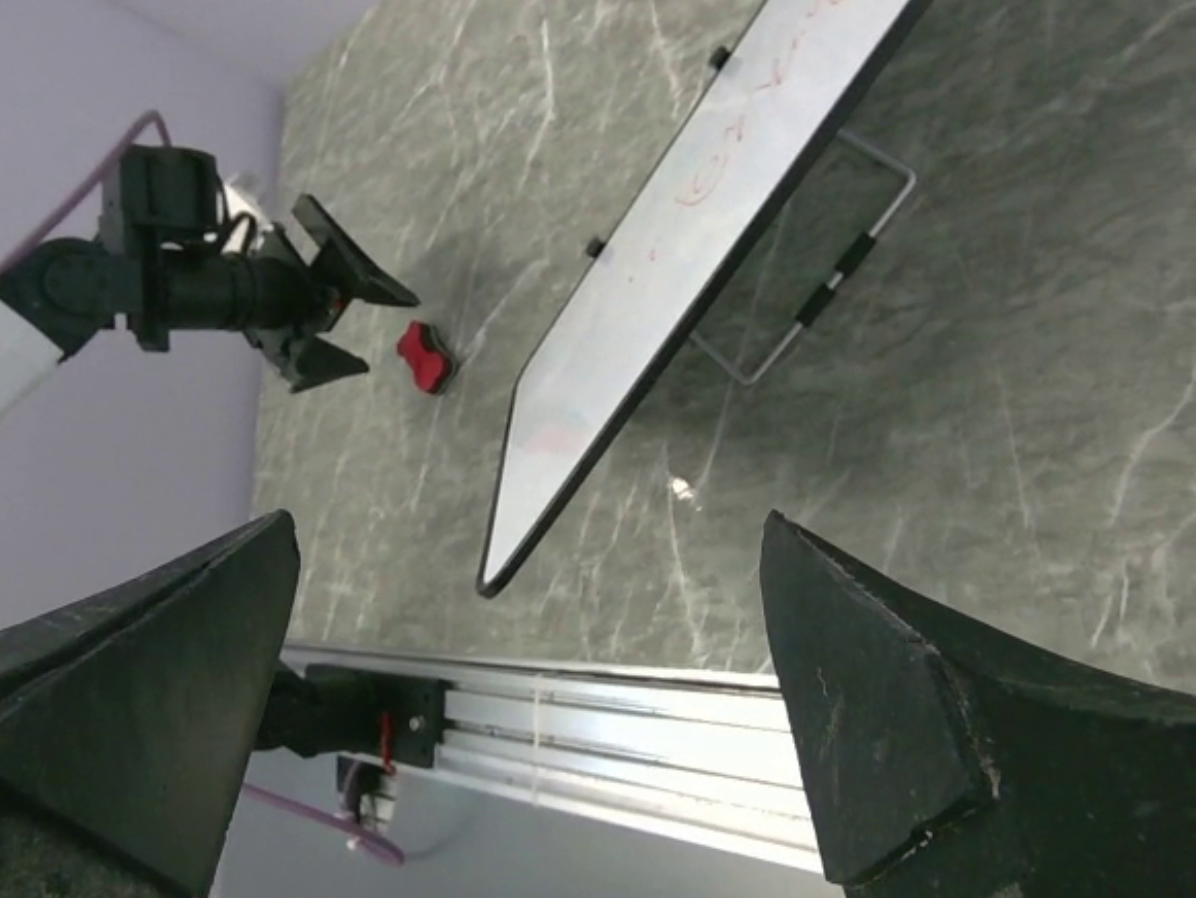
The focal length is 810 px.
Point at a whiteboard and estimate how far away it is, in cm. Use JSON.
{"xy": [847, 5], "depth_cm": 32.0}
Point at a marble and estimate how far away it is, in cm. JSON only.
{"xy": [978, 423], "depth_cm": 41.2}
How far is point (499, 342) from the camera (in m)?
0.68
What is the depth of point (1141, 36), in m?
0.39
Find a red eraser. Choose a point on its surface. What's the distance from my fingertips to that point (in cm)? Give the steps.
Where the fingertips would meet: pixel (524, 535), depth ≈ 14.9 cm
Red eraser: pixel (420, 347), depth ≈ 71.2 cm
Forward = object depth − fingertip depth = 71.2 − 14.9 = 56.3 cm
Right of the fingertips ≈ -11.2 cm
Down from the fingertips ≈ -9.6 cm
Total distance = √(forward² + right² + down²) = √(56.3² + (-11.2)² + (-9.6)²) = 58.2 cm
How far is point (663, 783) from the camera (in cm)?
50.3
